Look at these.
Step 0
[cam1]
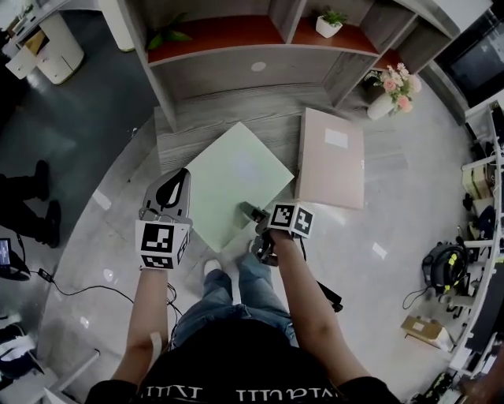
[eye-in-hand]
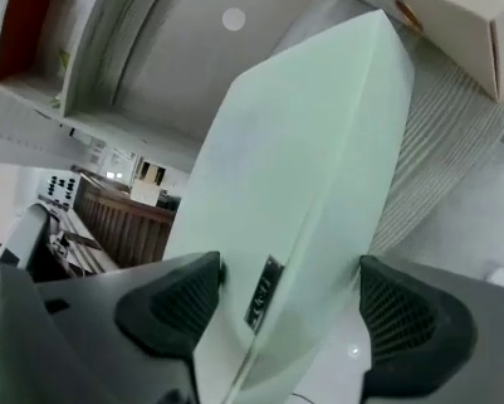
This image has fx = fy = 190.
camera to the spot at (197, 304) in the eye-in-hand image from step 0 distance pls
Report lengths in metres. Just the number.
0.082

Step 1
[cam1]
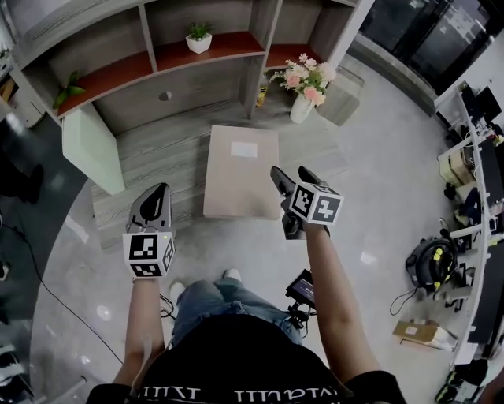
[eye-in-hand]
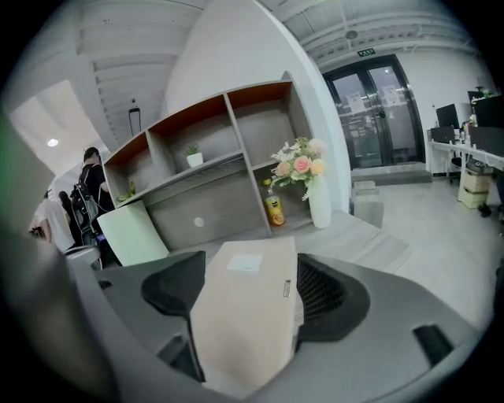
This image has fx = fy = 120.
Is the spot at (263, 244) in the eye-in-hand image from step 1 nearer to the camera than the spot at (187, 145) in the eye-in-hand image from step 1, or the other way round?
spot at (263, 244) in the eye-in-hand image from step 1

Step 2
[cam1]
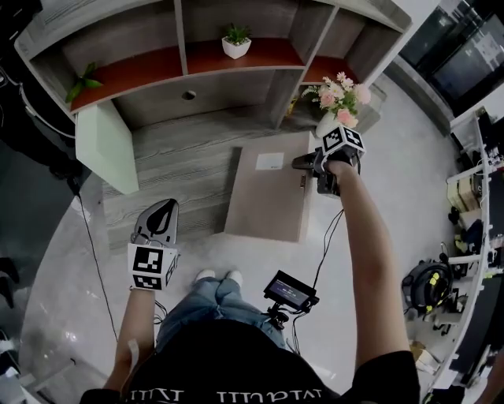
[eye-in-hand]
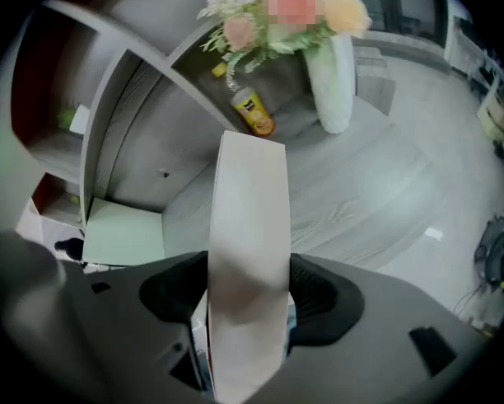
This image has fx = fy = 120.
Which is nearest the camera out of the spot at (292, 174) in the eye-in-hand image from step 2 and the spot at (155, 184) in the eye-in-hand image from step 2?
spot at (292, 174) in the eye-in-hand image from step 2

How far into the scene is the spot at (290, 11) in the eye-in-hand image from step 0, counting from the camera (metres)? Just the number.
0.288

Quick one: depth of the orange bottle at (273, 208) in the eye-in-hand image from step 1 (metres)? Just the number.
0.474

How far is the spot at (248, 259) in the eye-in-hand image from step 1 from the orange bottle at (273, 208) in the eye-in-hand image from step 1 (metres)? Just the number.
0.239

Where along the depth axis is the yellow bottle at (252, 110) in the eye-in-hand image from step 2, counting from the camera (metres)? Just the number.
0.233

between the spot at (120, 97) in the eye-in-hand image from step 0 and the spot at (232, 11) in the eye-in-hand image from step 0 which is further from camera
spot at (120, 97) in the eye-in-hand image from step 0

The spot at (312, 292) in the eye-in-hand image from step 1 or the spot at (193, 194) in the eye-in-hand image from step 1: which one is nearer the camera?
spot at (312, 292) in the eye-in-hand image from step 1

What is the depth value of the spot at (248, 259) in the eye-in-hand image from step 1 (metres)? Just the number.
0.291

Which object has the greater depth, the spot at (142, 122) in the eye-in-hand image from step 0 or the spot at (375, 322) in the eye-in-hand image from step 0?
spot at (142, 122) in the eye-in-hand image from step 0

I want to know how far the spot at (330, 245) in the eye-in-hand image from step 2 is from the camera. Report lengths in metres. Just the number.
0.193

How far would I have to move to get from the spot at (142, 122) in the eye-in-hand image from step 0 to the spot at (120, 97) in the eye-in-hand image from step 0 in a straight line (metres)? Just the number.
0.084

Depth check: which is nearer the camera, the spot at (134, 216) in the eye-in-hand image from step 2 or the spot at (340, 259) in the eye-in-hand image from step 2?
spot at (340, 259) in the eye-in-hand image from step 2

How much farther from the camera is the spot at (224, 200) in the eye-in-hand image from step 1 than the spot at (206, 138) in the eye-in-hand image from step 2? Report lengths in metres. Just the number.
0.195

